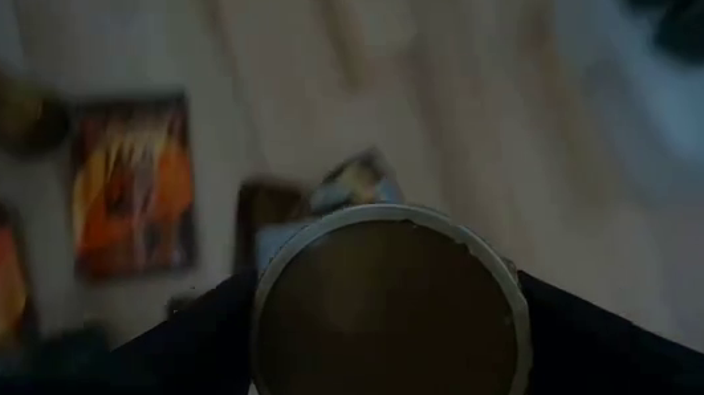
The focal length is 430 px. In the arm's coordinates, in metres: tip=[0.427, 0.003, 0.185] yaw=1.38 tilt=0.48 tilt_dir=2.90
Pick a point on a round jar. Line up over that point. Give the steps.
Round jar: at (386, 328)
Where the gripper would land: (387, 283)
Offset right in the image ≈ -0.003 m
Offset up in the image ≈ -0.008 m
Image right, in the arm's axes = (cos(yaw), sin(yaw)) = (cos(1.38), sin(1.38)) = (0.190, 0.982)
Image up, in the arm's axes = (-sin(yaw), cos(yaw)) = (-0.982, 0.190)
Move = offset right × image right + offset up × image up = -0.003 × (0.190, 0.982) + (-0.008) × (-0.982, 0.190) = (0.007, -0.004) m
Goal = tip + move = (0.427, 0.003) + (0.007, -0.004) = (0.434, -0.001) m
Distance to move = √(0.007² + (-0.004)²) = 0.008 m
Lined up already (within 0.02 m)? 0.008 < 0.02, so yes
